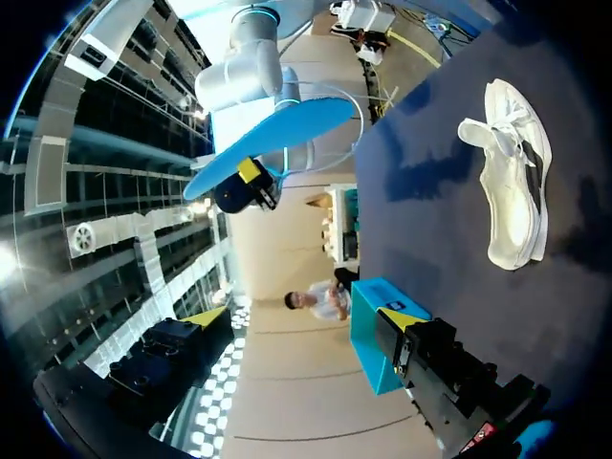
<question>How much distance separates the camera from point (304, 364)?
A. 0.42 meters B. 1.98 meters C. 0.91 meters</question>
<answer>B. 1.98 meters</answer>
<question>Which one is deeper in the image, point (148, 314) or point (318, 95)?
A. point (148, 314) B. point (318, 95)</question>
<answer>A. point (148, 314)</answer>
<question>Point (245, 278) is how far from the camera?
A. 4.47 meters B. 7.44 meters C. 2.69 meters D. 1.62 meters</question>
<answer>C. 2.69 meters</answer>
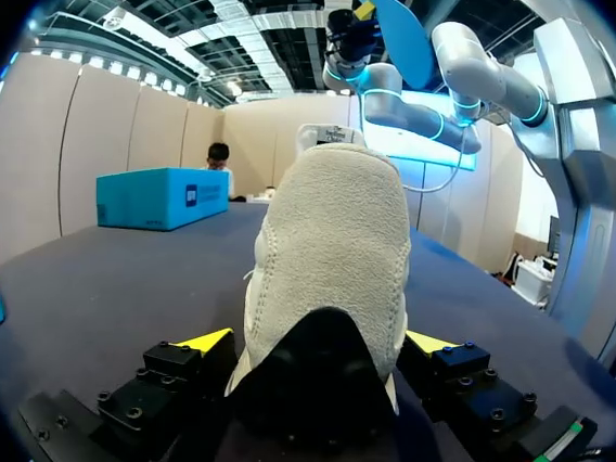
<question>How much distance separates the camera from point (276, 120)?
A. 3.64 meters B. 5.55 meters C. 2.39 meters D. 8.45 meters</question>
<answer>C. 2.39 meters</answer>
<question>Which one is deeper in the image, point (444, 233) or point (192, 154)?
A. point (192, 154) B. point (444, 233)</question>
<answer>A. point (192, 154)</answer>
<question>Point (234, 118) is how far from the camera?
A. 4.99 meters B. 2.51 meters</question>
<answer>B. 2.51 meters</answer>
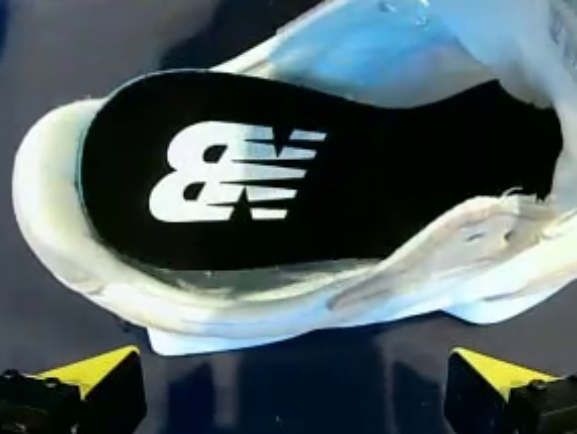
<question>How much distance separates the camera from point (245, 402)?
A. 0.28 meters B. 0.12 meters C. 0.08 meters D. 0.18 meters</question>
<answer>D. 0.18 meters</answer>
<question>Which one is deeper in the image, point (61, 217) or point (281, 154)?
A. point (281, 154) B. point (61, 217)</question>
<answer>A. point (281, 154)</answer>
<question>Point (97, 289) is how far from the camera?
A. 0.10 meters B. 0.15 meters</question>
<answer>A. 0.10 meters</answer>
